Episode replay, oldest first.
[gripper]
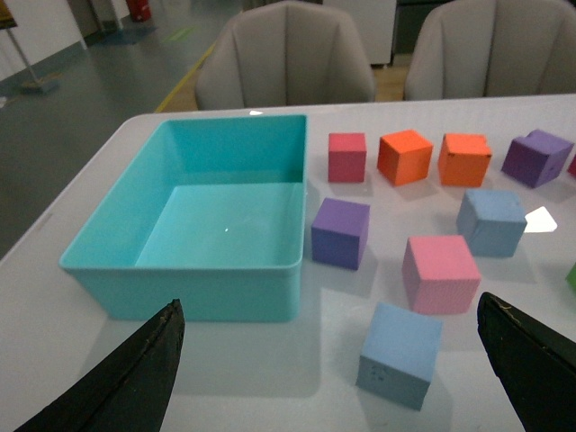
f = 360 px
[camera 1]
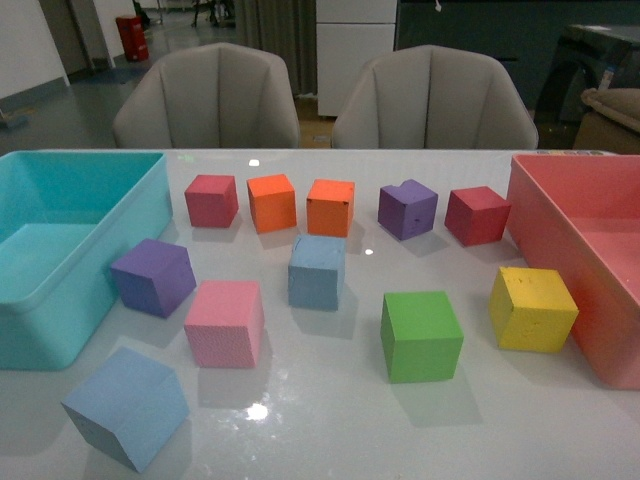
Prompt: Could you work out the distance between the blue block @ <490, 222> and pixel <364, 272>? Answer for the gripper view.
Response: Around 15 cm

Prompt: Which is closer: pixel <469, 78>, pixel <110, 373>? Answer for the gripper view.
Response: Pixel <110, 373>

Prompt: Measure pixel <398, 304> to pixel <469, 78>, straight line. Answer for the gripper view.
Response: Around 81 cm

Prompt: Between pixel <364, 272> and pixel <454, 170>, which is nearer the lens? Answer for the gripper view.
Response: Pixel <364, 272>

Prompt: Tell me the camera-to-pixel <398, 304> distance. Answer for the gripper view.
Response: Around 41 cm

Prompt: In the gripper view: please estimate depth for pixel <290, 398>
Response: Around 34 cm

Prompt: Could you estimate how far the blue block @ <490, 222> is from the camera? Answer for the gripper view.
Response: Around 41 cm

